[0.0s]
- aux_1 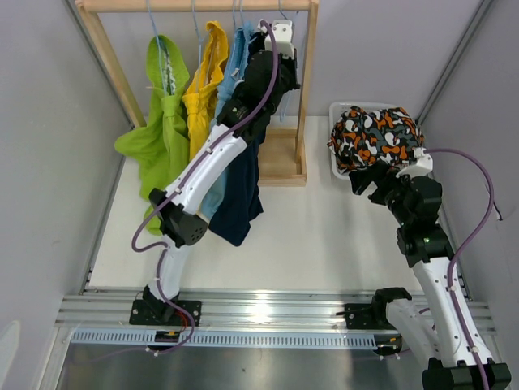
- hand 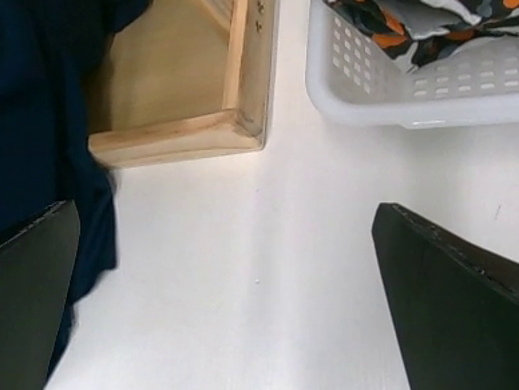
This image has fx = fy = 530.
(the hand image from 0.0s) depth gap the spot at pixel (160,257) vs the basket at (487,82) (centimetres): 9
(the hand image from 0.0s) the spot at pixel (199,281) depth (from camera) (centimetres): 44
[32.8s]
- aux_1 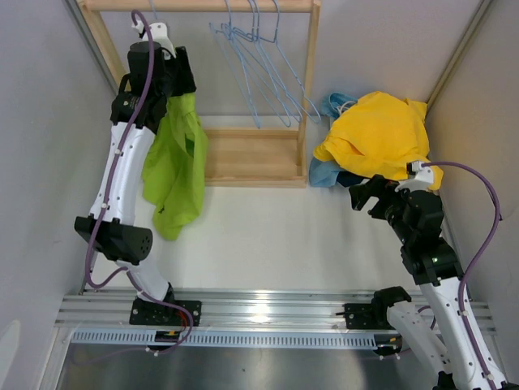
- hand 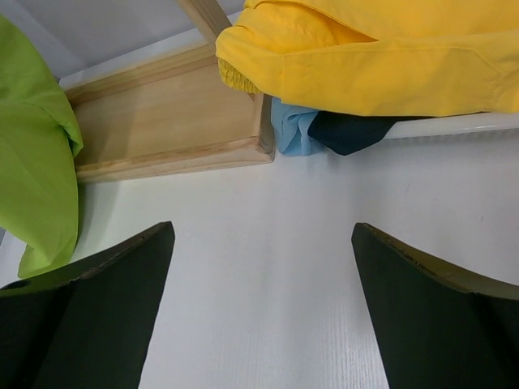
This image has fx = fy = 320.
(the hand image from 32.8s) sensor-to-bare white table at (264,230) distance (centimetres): 43
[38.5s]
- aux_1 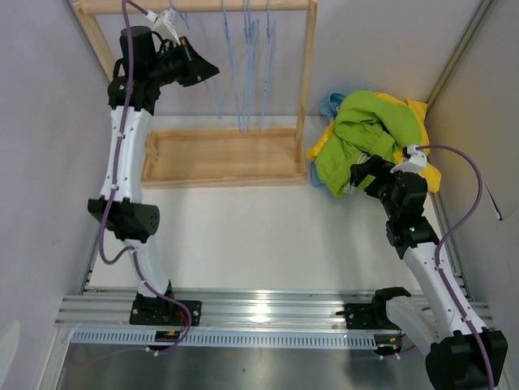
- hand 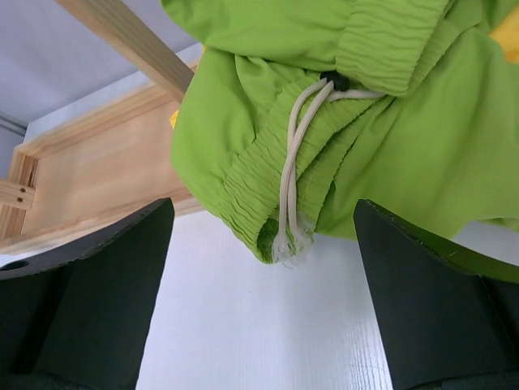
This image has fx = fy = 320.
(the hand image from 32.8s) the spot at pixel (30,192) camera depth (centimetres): 48
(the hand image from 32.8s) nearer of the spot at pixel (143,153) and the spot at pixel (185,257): spot at pixel (185,257)
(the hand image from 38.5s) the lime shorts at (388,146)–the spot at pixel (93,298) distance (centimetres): 19
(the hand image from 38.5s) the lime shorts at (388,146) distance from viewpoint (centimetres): 21
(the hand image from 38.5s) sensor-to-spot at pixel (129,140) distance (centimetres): 60
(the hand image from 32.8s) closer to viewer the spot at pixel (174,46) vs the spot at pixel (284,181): spot at pixel (284,181)
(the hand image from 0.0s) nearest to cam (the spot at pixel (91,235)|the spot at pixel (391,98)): spot at pixel (391,98)
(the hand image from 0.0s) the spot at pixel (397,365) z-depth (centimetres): 35
